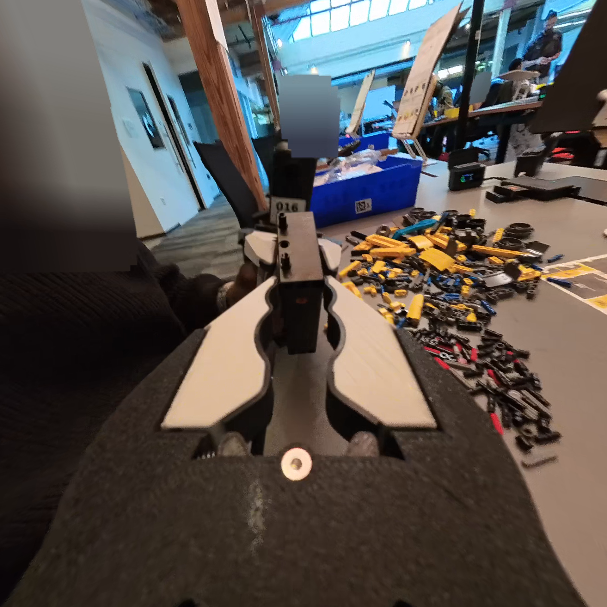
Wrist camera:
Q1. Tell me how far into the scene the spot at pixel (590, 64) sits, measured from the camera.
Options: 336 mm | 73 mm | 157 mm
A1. 336 mm

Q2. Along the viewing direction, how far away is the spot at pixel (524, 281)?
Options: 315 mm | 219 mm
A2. 315 mm

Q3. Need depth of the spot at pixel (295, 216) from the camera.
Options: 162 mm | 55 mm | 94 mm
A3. 162 mm

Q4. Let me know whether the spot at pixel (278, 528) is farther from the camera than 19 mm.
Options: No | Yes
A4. Yes

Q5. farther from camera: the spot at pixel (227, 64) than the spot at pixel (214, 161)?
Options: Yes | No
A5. Yes

